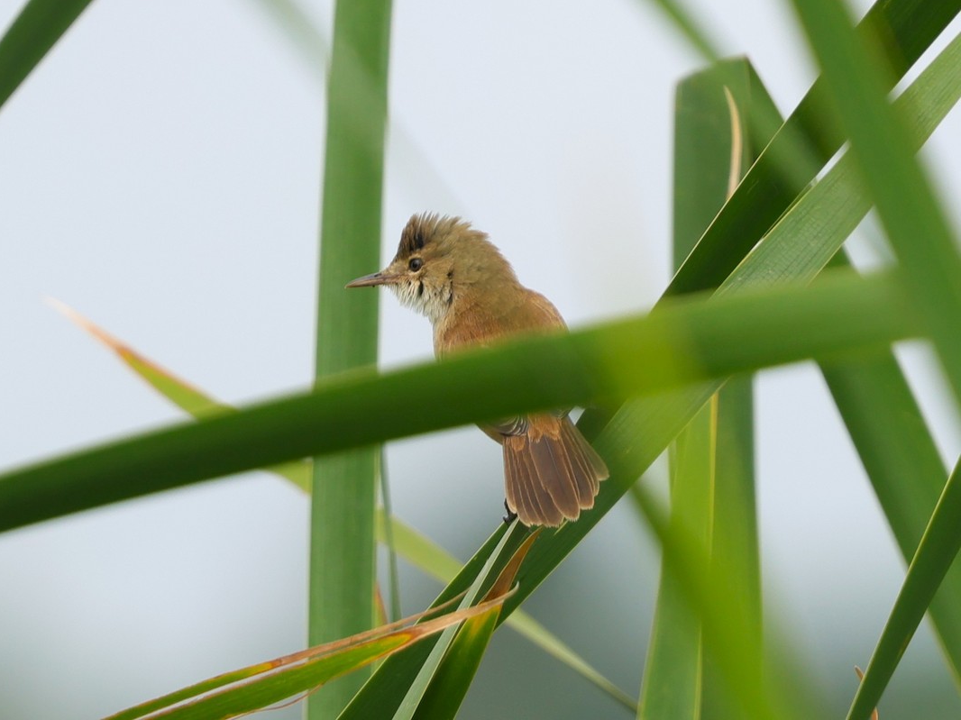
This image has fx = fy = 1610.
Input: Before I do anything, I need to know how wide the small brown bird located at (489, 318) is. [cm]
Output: About 5.4cm.
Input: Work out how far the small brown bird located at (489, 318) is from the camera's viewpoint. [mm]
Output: Somewhere near 654mm.
